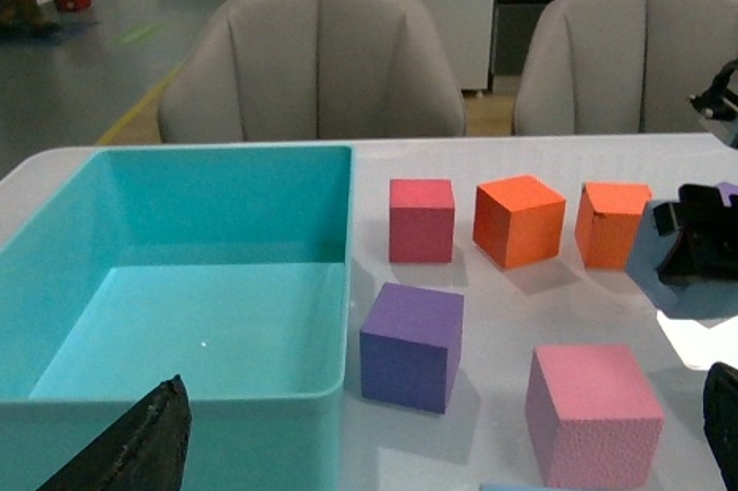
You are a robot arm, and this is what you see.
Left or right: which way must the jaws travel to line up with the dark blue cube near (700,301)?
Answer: right
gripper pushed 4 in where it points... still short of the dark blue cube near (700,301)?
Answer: yes
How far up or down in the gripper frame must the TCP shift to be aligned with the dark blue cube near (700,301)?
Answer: 6.3 in down
